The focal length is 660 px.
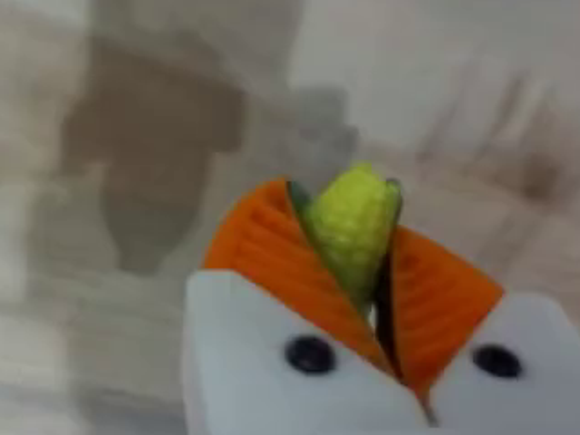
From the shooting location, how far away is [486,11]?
0.262 m

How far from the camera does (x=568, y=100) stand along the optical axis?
0.296 m

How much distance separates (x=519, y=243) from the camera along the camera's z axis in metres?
0.325

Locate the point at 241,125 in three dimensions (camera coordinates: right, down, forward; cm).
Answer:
(-1.8, -3.4, 24.8)

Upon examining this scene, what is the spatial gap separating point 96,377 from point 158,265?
5.9cm

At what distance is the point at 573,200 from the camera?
0.324 metres

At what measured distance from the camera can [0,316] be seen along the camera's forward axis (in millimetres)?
248

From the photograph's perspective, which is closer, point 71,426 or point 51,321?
point 51,321

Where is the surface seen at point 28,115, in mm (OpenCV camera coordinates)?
(-90, -35, 216)

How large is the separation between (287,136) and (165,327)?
9.6cm

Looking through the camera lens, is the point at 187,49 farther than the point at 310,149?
No

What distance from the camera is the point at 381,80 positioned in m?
0.260

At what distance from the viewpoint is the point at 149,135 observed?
236mm

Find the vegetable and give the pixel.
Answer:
(354, 227)

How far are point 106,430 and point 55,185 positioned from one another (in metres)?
0.122

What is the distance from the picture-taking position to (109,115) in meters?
0.227

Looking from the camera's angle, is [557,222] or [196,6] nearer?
[196,6]

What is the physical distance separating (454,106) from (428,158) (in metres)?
0.023
